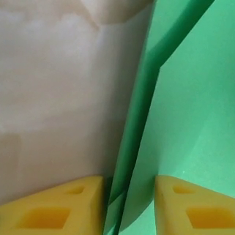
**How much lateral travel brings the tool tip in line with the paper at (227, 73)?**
Right 34 millimeters.

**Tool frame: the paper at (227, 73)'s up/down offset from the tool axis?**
Up 30 millimeters.

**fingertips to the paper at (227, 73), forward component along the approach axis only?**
Approximately 24 millimeters.

